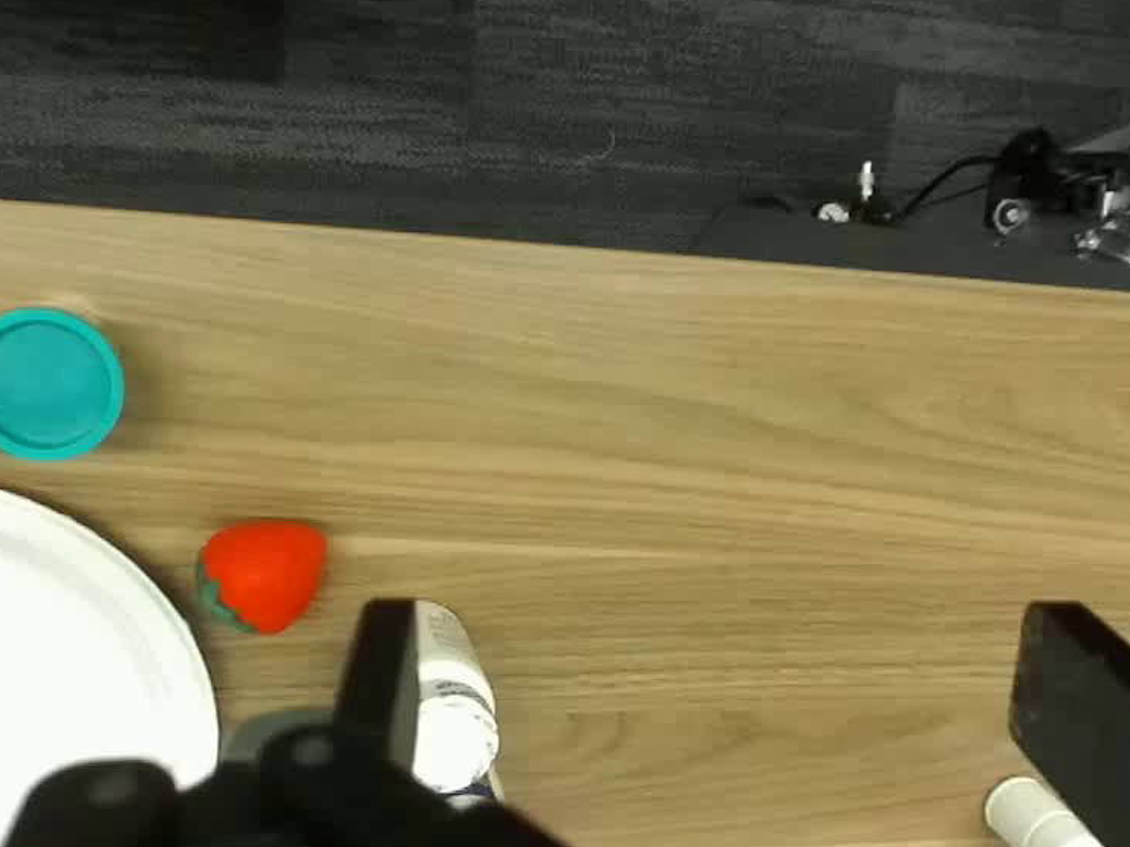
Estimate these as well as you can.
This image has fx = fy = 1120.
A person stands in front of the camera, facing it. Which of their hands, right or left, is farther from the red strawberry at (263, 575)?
left
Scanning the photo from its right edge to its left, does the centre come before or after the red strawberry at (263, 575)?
before
